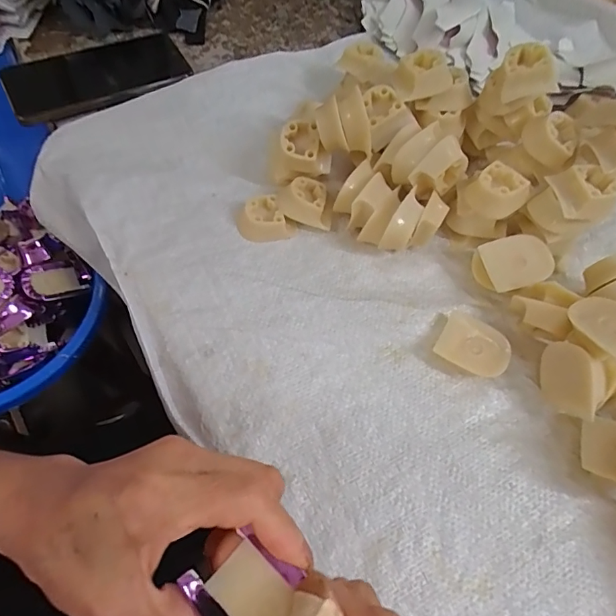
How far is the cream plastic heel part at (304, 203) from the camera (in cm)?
35.3
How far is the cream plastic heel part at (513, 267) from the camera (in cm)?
32.9
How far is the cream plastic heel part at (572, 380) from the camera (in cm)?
28.2
